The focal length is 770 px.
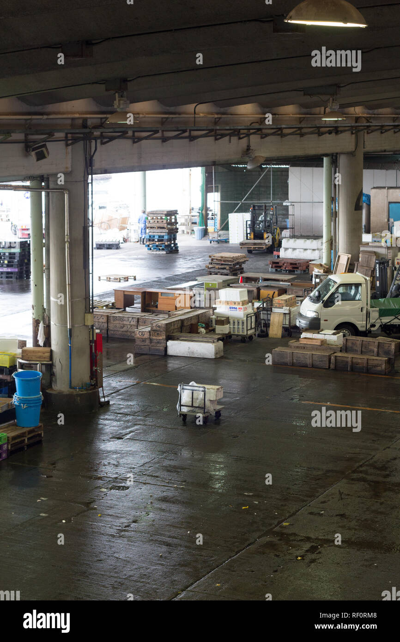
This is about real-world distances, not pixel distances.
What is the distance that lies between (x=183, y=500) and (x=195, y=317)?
10304mm

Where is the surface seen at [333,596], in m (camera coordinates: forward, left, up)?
(7.73, -1.35, -2.78)

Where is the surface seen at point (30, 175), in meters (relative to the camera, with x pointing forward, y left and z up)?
(14.05, 3.11, 2.67)

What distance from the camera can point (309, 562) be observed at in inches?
333

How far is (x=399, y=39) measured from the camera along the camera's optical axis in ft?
39.5

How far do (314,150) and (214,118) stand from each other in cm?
682

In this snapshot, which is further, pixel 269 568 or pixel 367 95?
pixel 367 95

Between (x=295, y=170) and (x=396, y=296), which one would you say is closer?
(x=396, y=296)

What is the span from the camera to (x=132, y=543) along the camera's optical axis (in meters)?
8.98

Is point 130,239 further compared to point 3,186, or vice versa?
point 130,239

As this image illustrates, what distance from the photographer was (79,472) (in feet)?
37.1

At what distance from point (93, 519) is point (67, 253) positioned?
6215 millimetres

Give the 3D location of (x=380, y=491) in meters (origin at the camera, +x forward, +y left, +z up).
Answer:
(10.44, -2.46, -2.32)

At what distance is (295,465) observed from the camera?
1145 cm

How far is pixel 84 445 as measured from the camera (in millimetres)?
12484

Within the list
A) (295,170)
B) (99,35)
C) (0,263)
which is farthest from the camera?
(295,170)

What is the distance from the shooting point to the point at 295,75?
599 inches

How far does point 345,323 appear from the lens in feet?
63.1

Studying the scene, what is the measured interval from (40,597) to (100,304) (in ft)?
51.6

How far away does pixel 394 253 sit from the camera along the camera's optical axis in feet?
86.7

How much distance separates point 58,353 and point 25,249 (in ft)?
58.9

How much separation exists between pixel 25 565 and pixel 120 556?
3.45ft

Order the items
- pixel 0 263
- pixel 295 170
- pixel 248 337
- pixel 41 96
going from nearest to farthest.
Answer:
pixel 41 96, pixel 248 337, pixel 0 263, pixel 295 170
